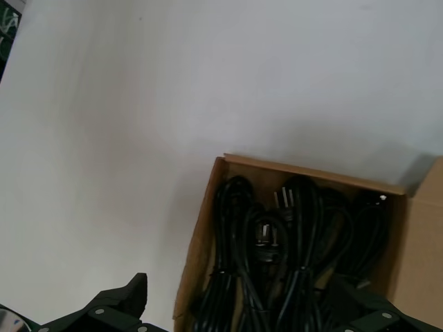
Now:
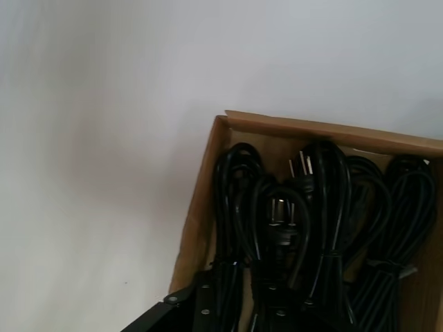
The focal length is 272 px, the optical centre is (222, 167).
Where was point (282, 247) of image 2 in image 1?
[266, 262]
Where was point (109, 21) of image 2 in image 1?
[127, 66]
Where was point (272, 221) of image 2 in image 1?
[258, 242]
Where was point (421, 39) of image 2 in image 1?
[386, 93]
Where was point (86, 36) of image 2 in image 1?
[108, 78]
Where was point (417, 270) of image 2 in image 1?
[370, 282]
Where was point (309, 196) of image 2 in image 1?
[289, 224]
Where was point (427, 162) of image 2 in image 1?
[384, 198]
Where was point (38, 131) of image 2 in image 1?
[67, 157]
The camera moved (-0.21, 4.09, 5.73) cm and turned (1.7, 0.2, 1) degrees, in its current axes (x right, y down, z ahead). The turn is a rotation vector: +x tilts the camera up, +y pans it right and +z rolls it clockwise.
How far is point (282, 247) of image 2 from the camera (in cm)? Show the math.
Match in image 1: (266, 262)
Lens distortion: small
With the camera's turn undone = (266, 262) rotated by (-1.7, -0.2, -1) degrees = (267, 270)
Parallax in y = 270 - 247 = 23 px
Pixels from centre = 270 - 167 = 103 px
Depth = (focal length * move down - pixels from centre * move ahead) / parallax = (272 * 4.09 - 103 * 5.73) / 23 = (1112.48 - 590.19) / 23 = 522.29 / 23 = 22.7 cm
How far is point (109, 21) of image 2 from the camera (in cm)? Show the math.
Match in image 1: (127, 66)
Lens distortion: small
With the camera's turn undone = (127, 66) rotated by (-1.7, -0.2, -1) degrees = (125, 77)
Parallax in y = 77 - 21 = 56 px
Pixels from centre = 77 - 167 = -90 px
Depth = (focal length * move down - pixels from centre * move ahead) / parallax = (272 * 4.09 - (-90) * 5.73) / 56 = (1112.48 - (-515.7)) / 56 = 1628.18 / 56 = 29.1 cm
